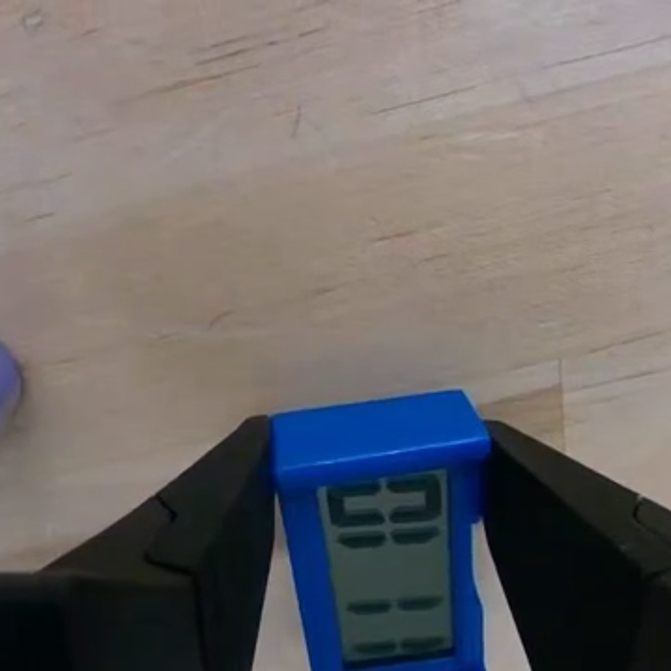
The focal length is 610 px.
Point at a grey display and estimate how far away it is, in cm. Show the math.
Location: (384, 514)
Endpoints: (330, 577), (449, 562)
Size in pixels = √((449 − 330)² + (577 − 562)²) = 120 px
Physical size ≈ 2.0 cm
Depth = focal length × physical size / size in pixels = 610 × 2.0 / 120 = 10.2 cm
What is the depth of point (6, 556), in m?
0.119
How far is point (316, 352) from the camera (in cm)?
10.5
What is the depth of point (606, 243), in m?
0.100
